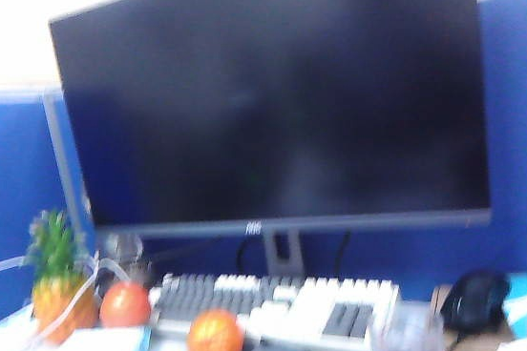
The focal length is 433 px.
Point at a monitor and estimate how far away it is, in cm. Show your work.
Pixel: (270, 102)
Endpoints: (66, 103), (483, 82)
Apparent size = sqrt((483 - 66)^2 + (103 - 82)^2) = 418 px
Physical size ≈ 60.9 cm
Depth = focal length * physical size / apparent size = 433 * 60.9 / 418 = 63.1 cm
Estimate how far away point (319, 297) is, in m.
0.66
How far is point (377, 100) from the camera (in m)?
0.53
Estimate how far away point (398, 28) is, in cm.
49.9
